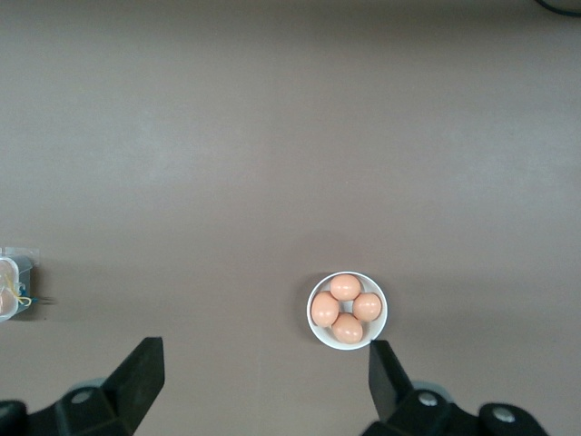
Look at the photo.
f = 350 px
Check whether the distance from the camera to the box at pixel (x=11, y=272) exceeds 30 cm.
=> Yes.
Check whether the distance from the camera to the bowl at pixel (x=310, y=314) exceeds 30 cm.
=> Yes.
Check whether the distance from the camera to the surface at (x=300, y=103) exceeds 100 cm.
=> No.
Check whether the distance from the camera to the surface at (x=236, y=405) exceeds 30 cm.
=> Yes.
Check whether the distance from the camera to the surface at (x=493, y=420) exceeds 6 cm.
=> Yes.
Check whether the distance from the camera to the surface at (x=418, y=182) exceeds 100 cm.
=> No.
